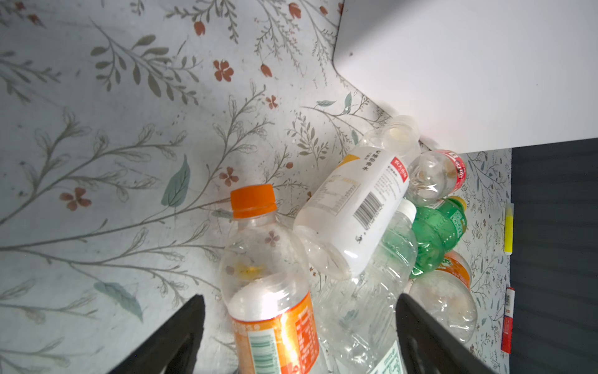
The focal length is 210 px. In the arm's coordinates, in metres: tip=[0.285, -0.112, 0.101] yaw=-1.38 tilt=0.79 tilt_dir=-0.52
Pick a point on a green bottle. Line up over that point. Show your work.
Green bottle: pixel (439, 227)
Going straight down, the gripper lands at: (261, 284)
Gap right in the image ≈ 0.225 m
Gap up in the image ≈ 0.022 m
Image right, in the arm's axes = (cos(yaw), sin(yaw)) = (cos(-1.38), sin(-1.38)) = (0.190, -0.982)
Image up, in the arm's axes = (-sin(yaw), cos(yaw)) = (0.982, 0.190)
Move = gap right * image right + gap up * image up = 0.225 * (0.190, -0.982) + 0.022 * (0.982, 0.190) = (0.064, -0.217) m
New position = tip + move = (0.285, -0.112) + (0.064, -0.217) = (0.349, -0.329) m
Length of the move = sqrt(0.064^2 + (-0.217)^2) = 0.226 m
Already lined up (within 0.02 m)? 0.226 >= 0.02, so no
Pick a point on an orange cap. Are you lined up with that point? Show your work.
Orange cap: pixel (252, 199)
Going straight down, the gripper lands at: (261, 284)
Gap right in the image ≈ -0.003 m
Gap up in the image ≈ 0.048 m
Image right, in the arm's axes = (cos(yaw), sin(yaw)) = (cos(-1.38), sin(-1.38)) = (0.190, -0.982)
Image up, in the arm's axes = (-sin(yaw), cos(yaw)) = (0.982, 0.190)
Move = gap right * image right + gap up * image up = -0.003 * (0.190, -0.982) + 0.048 * (0.982, 0.190) = (0.047, 0.012) m
New position = tip + move = (0.285, -0.112) + (0.047, 0.012) = (0.332, -0.100) m
Length of the move = sqrt(0.047^2 + 0.012^2) = 0.049 m
Lined up (within 0.02 m)? 0.049 >= 0.02, so no
